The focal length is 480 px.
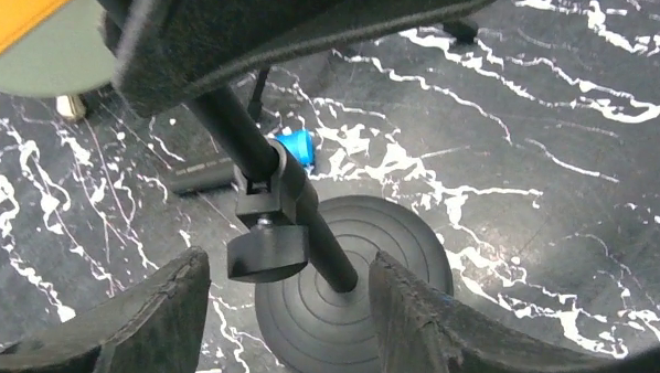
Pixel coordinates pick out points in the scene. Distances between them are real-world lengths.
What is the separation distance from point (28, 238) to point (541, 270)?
14.35 inches

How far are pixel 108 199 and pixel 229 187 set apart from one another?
0.337 ft

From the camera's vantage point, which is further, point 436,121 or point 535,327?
point 436,121

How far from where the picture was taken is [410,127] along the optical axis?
1.056 feet

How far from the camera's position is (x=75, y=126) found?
41.0 centimetres

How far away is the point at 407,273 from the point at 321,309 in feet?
0.480

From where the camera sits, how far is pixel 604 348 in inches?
9.19

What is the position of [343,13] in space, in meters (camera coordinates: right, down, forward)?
(0.003, -0.036, 0.101)

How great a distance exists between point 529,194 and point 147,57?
243mm

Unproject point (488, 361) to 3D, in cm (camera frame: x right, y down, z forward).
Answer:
(2.1, 2.4, 6.5)

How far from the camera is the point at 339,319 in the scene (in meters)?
0.253

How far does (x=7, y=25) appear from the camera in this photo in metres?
0.315

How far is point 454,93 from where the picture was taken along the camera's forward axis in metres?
0.327

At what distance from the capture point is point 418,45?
1.162ft

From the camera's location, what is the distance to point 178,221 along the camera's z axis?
33.1 cm

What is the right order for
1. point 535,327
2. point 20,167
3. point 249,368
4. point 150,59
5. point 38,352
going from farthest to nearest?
point 20,167 > point 249,368 > point 535,327 > point 150,59 > point 38,352

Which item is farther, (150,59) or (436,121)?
(436,121)

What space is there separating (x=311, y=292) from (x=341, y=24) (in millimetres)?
189

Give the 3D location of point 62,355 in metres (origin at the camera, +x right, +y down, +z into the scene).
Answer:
(-0.038, 0.024, 0.064)

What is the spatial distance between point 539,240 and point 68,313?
0.998 ft

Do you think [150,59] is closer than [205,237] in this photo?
Yes

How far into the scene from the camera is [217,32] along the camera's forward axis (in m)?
0.093

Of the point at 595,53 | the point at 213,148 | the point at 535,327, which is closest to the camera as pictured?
the point at 535,327
